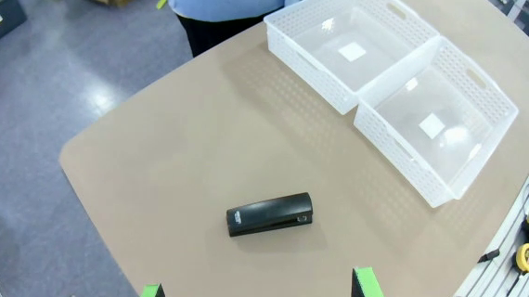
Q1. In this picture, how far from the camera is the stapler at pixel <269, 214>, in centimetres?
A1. Around 43.4 centimetres.

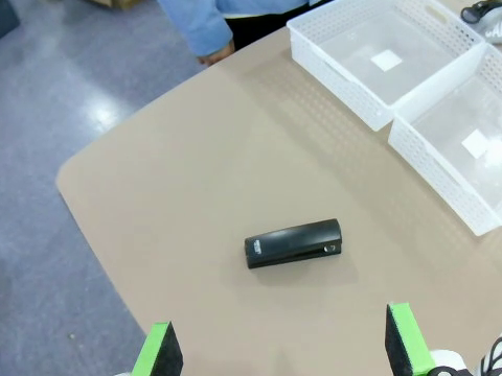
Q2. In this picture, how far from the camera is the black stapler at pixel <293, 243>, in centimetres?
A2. Around 43.4 centimetres.

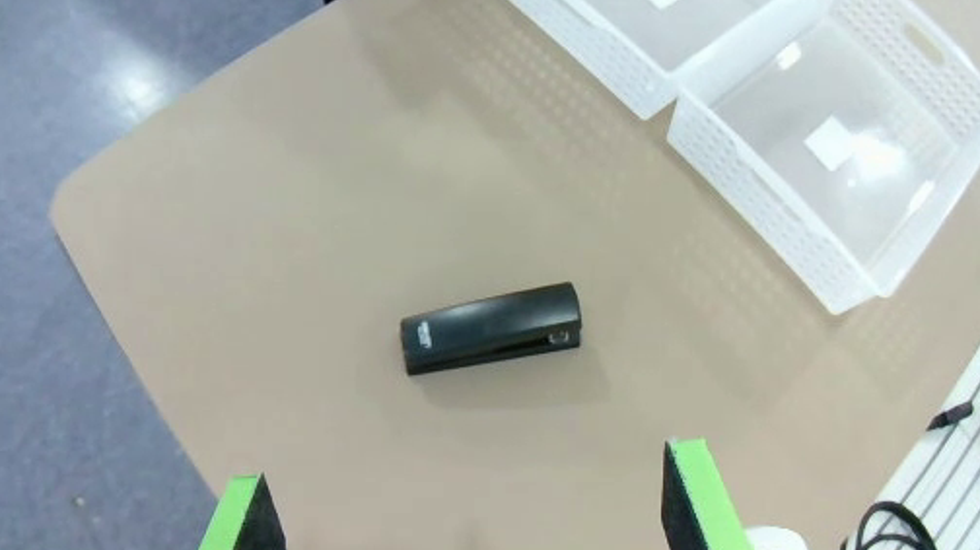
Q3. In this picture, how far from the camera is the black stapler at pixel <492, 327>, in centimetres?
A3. Around 43.4 centimetres.

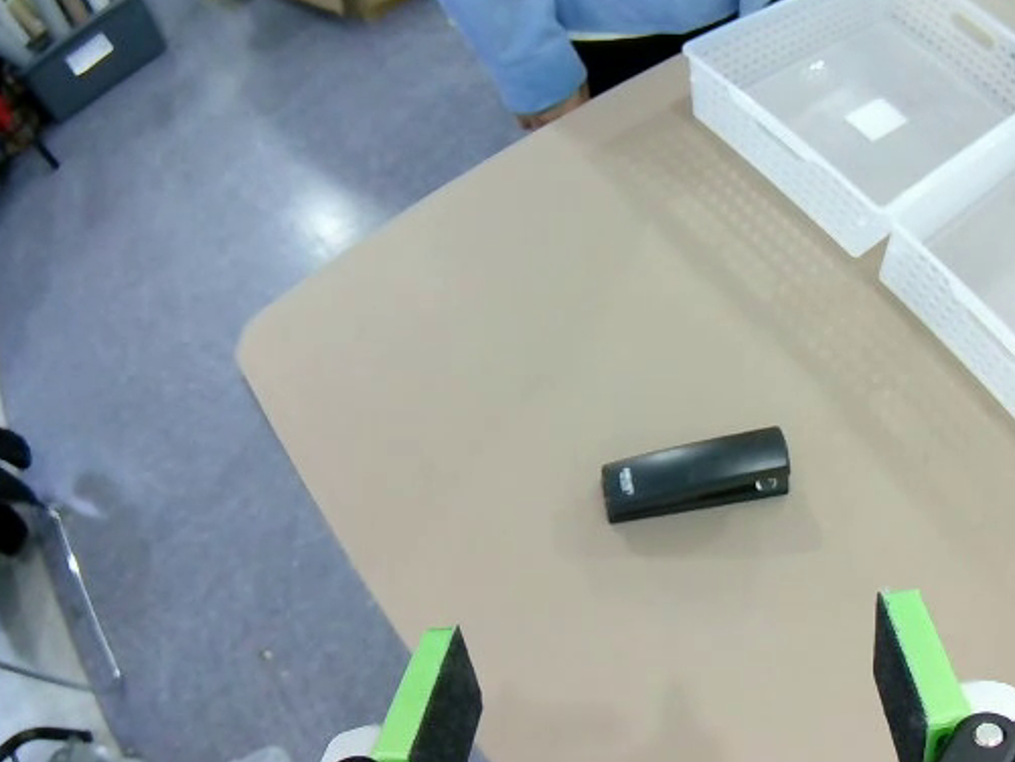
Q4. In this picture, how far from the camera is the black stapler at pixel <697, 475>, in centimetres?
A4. Around 43.4 centimetres.

